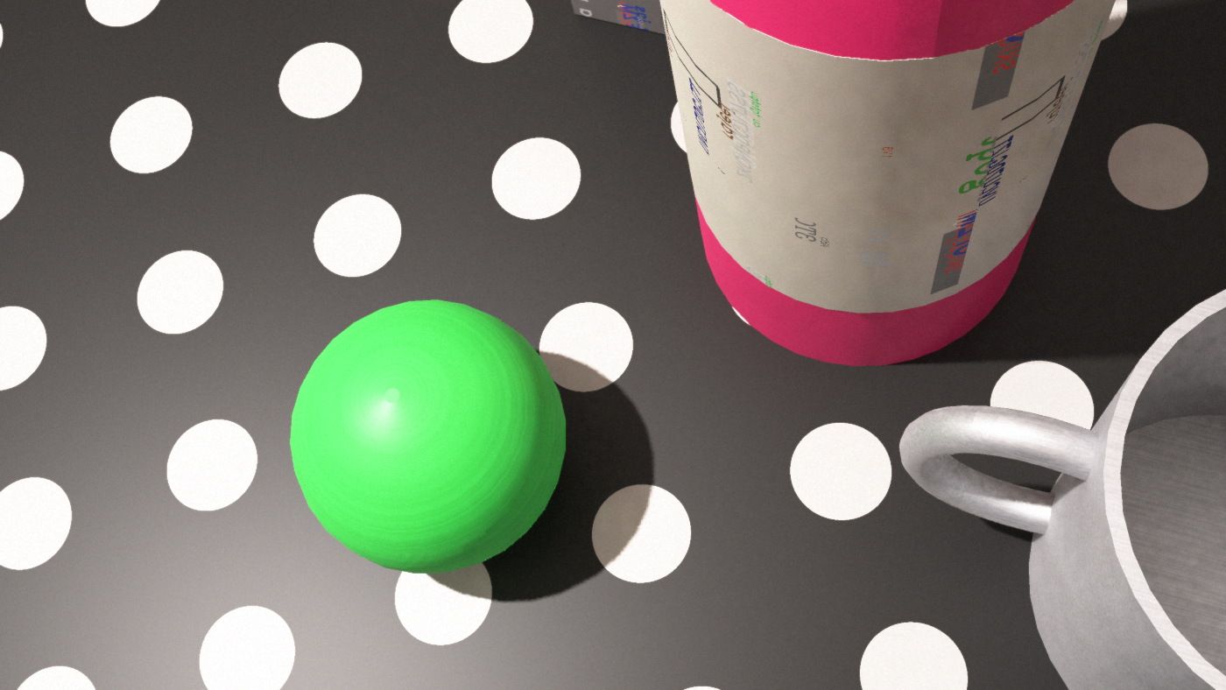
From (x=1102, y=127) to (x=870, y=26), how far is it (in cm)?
19.2

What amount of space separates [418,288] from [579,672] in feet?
0.382

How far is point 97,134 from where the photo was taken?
16.74 inches

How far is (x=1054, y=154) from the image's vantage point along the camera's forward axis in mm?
296

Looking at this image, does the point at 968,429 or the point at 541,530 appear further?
the point at 541,530

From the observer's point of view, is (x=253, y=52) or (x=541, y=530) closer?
(x=541, y=530)

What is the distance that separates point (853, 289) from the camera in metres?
0.319

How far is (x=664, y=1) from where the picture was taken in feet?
0.859

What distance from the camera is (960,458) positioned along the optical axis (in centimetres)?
35.8

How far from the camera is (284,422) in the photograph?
38.6 centimetres

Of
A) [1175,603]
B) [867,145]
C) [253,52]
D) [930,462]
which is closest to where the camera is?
[867,145]

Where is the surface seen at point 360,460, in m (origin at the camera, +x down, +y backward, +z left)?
(0.026, -0.312, 0.056)

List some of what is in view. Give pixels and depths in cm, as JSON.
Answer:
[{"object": "mug", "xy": [1085, 518], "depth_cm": 27.5}]

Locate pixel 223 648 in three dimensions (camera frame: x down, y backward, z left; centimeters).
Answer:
(8.0, -36.7, 10.2)

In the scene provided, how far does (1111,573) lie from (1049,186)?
0.487 feet

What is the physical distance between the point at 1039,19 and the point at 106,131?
0.987 ft

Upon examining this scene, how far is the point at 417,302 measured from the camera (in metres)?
0.338

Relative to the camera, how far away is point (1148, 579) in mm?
338
